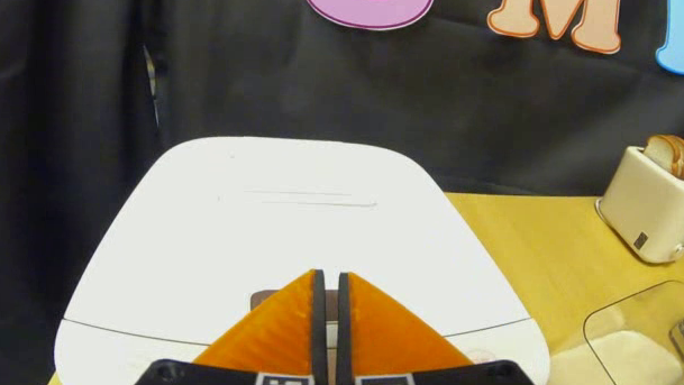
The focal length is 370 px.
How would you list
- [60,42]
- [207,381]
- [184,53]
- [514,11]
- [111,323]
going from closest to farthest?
[207,381] → [111,323] → [60,42] → [514,11] → [184,53]

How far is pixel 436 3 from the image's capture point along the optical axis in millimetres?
550

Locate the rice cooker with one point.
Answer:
(277, 223)

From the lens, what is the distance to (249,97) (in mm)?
676

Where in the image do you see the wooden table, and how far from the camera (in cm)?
[547, 257], 48.7 cm

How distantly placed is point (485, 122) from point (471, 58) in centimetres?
15.2

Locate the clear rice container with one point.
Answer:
(643, 347)

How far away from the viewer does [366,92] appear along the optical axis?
2.191 ft

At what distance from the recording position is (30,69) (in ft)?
1.181

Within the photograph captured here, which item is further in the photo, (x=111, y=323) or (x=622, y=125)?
(x=622, y=125)

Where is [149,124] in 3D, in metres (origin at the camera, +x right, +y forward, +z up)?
(-0.418, 0.689, 0.154)

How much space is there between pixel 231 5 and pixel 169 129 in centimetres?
32.9

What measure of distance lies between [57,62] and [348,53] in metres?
0.537

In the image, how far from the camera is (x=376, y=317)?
0.126m

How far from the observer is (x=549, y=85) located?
0.609 meters

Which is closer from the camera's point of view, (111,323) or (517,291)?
(111,323)

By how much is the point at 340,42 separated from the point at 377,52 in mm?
75

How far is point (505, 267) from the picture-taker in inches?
18.66

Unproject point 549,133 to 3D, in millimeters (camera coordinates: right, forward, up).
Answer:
(452, 677, 125)

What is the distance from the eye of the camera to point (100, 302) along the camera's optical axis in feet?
0.514
